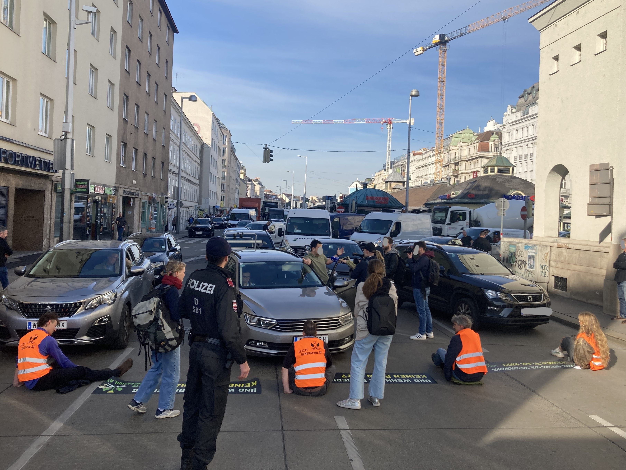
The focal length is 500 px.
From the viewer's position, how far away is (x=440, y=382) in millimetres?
6613

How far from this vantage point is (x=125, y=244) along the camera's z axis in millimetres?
9211

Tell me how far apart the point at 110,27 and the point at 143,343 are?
96.8 ft

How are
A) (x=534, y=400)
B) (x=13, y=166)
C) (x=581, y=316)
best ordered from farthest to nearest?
(x=13, y=166) → (x=581, y=316) → (x=534, y=400)

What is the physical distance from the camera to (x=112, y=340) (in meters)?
7.29

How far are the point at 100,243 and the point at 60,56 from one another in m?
15.9

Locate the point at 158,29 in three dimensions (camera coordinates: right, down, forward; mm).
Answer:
(-12887, -17183, 41875)

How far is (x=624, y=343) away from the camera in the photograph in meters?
9.20

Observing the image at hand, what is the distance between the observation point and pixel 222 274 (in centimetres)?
380

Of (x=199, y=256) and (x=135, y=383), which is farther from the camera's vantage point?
(x=199, y=256)

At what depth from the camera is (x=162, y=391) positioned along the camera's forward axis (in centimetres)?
500

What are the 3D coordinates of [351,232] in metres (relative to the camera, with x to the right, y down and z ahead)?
(2.36, -0.17, 30.61)

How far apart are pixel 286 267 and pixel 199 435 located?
4.88 meters

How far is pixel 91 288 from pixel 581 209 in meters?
12.4

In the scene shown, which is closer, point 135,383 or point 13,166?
point 135,383

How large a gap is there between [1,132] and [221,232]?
1279 inches

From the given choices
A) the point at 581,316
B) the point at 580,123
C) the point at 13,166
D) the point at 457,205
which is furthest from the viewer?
the point at 457,205

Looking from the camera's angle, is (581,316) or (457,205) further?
(457,205)

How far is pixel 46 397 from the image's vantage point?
5562 mm

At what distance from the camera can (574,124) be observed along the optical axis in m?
14.1

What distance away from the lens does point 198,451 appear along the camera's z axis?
3662mm

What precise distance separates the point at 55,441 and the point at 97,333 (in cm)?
275

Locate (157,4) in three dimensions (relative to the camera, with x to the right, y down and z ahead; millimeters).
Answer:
(-12643, -18687, 40625)
